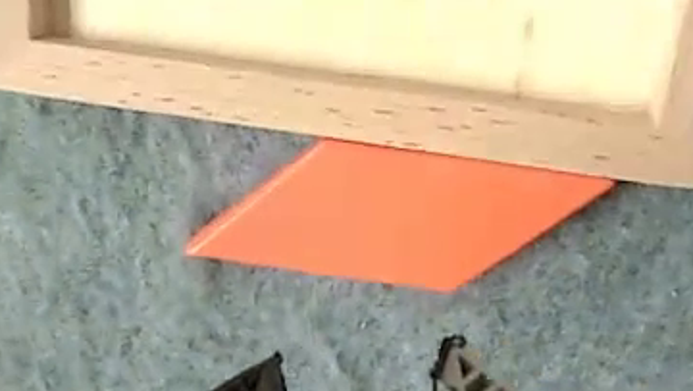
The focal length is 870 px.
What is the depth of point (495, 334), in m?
0.162
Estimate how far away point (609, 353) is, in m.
0.160
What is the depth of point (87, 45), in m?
0.144
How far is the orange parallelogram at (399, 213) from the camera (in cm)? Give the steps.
True size ~ 2.4 cm
Endpoints: (390, 283), (408, 151)
Size in pixels = sqrt((408 - 390)**2 + (283 - 151)**2) = 133 px
Distance = focal length * true size / size in pixels = 870 * 2.4 / 133 = 15.7 cm
